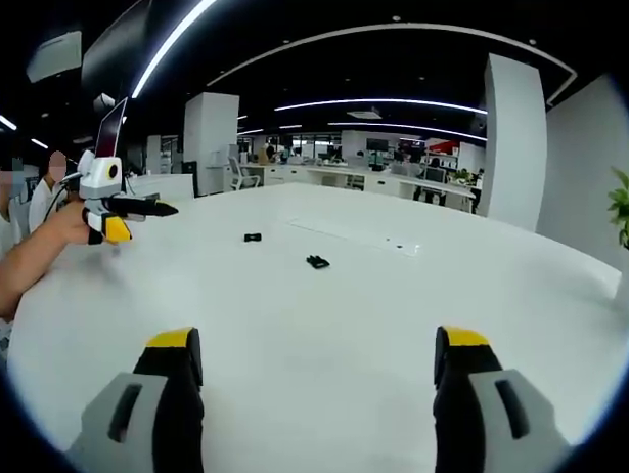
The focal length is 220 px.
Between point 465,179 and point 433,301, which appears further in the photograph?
point 465,179

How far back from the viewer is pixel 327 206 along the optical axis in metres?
0.609

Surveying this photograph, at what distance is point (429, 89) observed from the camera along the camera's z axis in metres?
3.095

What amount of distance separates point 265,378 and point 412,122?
5902mm

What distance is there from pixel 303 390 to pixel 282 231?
36.2cm

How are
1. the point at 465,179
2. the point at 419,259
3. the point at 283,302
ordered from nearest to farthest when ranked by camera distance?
the point at 283,302 < the point at 419,259 < the point at 465,179

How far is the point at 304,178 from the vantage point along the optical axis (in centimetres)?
283.7

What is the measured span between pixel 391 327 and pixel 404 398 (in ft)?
0.290

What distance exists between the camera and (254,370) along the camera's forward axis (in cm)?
13.8

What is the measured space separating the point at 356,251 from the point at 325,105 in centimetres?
535.0

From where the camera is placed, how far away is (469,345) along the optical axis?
7.2 centimetres

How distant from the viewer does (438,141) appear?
4555 mm

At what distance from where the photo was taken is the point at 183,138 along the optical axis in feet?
13.969

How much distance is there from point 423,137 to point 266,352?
595.8 centimetres

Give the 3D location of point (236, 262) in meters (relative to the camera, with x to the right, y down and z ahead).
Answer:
(-0.120, 0.040, 0.317)

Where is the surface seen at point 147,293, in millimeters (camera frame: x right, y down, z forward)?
(-207, 69, 202)

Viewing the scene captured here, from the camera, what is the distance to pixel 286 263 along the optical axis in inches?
13.01

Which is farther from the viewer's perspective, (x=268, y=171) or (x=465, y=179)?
(x=465, y=179)

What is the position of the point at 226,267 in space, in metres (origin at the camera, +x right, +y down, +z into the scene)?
(-0.129, 0.046, 0.297)

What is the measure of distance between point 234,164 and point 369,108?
3.683m

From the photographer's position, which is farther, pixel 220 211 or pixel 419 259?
pixel 220 211

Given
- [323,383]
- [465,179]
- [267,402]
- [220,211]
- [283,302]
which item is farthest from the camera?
[465,179]

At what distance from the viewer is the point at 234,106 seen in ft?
14.001
